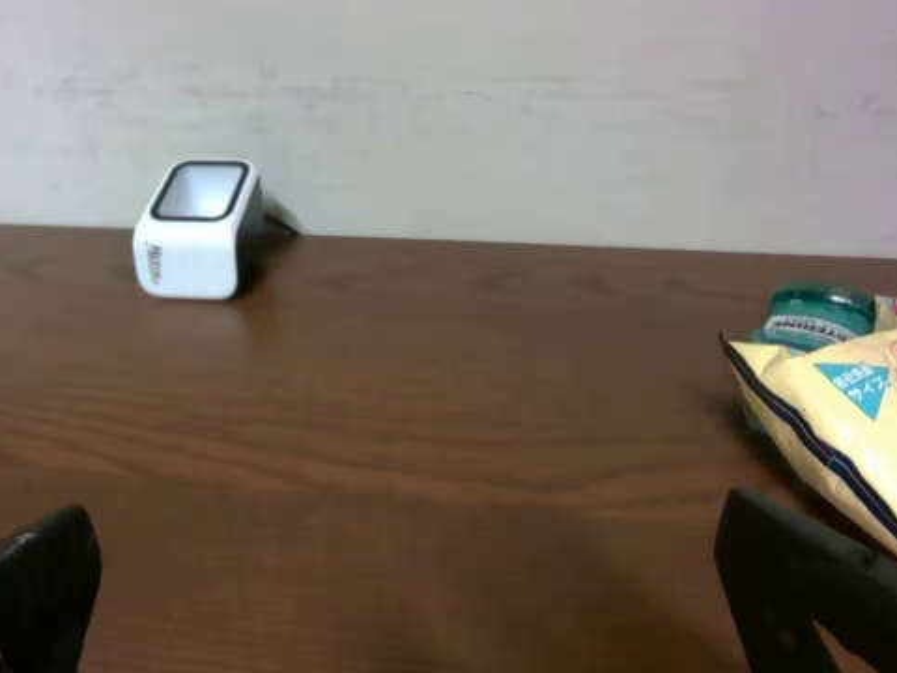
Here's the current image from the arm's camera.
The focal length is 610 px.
Relative to my fingers, the yellow snack bag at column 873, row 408 is on my right.
To be level with the yellow snack bag, the gripper must still advance 153 millimeters.
